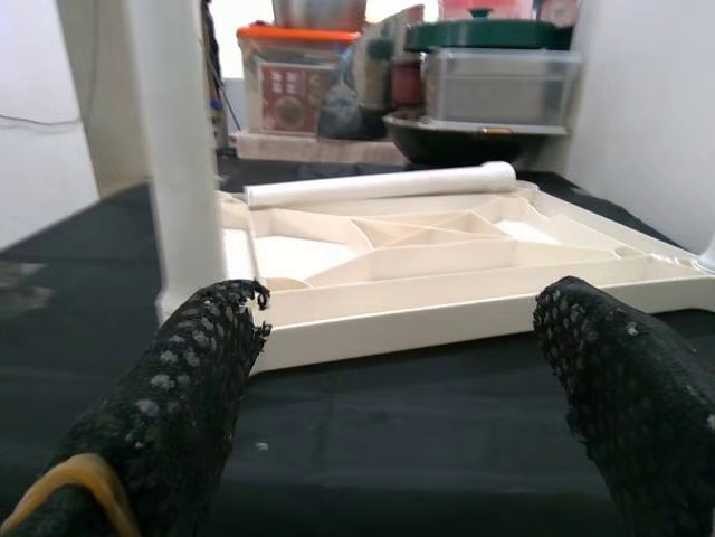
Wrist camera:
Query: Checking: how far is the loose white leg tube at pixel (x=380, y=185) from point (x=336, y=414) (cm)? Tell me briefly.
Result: Estimated: 37.7cm.
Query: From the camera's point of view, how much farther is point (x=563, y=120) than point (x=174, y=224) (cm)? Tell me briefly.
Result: Around 64.3cm, I think.
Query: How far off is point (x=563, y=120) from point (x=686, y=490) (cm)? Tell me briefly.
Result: I'd say 97.0cm.
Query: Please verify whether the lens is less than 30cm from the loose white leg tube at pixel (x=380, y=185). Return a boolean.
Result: false
